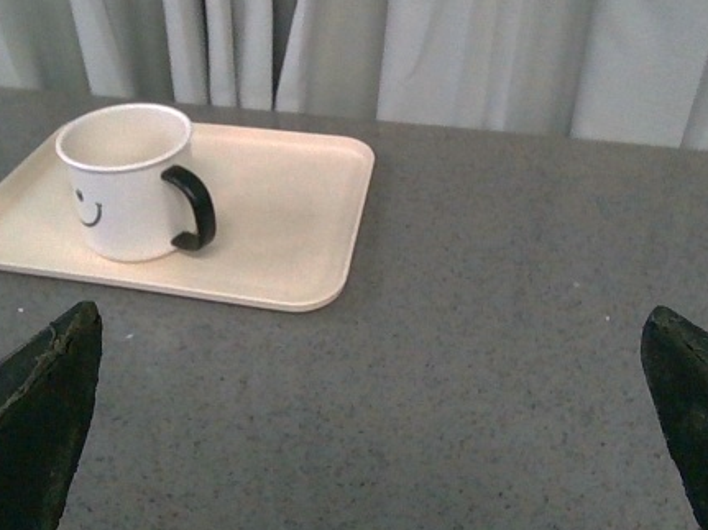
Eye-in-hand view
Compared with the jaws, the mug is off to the left.
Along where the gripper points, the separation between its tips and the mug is 30.0 centimetres.
